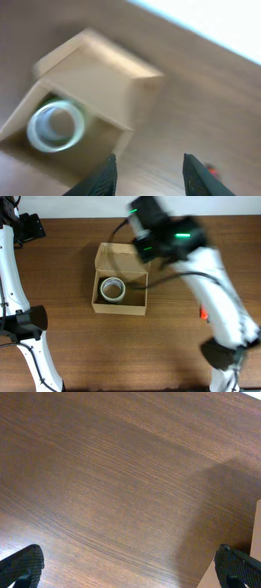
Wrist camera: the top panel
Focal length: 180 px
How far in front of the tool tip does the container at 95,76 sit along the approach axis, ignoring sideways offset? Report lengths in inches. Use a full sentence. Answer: The axial distance from the jaws to the container at 95,76 is 10.3 in.
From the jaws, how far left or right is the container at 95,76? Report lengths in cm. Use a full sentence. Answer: The horizontal offset in the image from the tool tip to the container at 95,76 is 11.0 cm left.
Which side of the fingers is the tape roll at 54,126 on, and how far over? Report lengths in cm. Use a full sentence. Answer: Measured sideways from the fingers, the position of the tape roll at 54,126 is 21.4 cm left.
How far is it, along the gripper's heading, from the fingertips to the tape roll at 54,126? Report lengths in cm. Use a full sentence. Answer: The along-axis distance from the fingertips to the tape roll at 54,126 works out to 25.2 cm.
